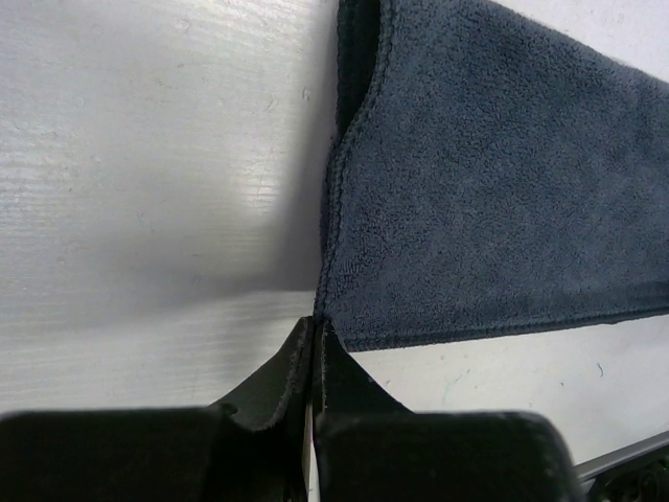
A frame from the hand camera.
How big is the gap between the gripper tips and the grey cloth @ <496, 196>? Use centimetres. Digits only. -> 10.4
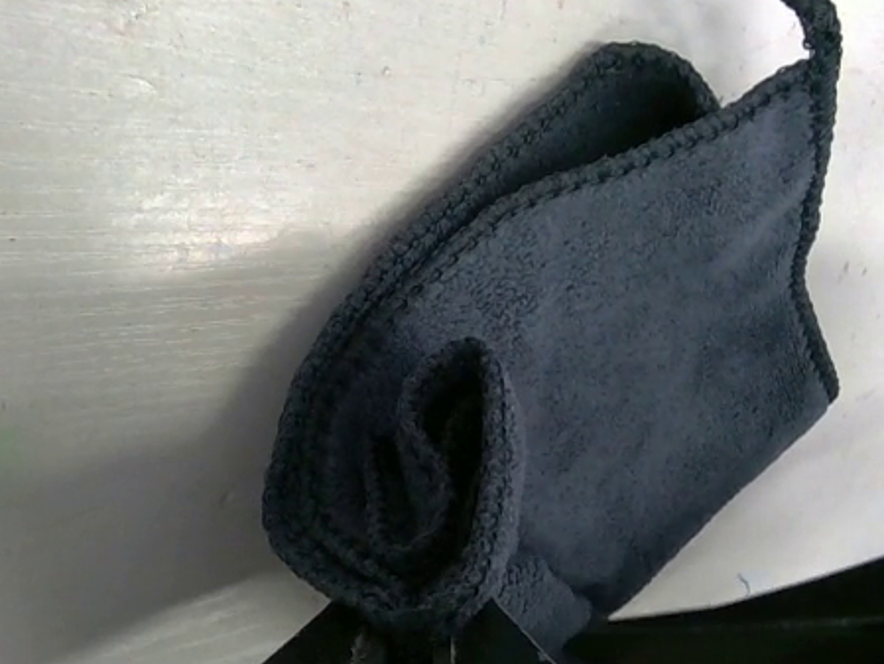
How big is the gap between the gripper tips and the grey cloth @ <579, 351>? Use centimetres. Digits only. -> 5.1
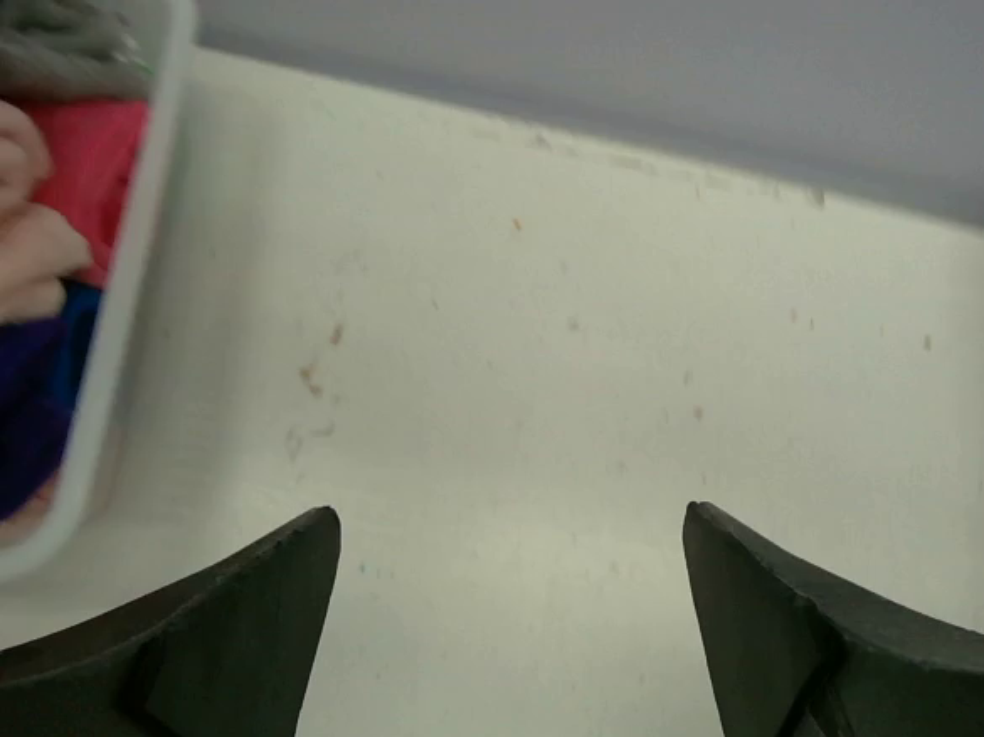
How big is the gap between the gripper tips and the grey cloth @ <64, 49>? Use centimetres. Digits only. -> 35.3
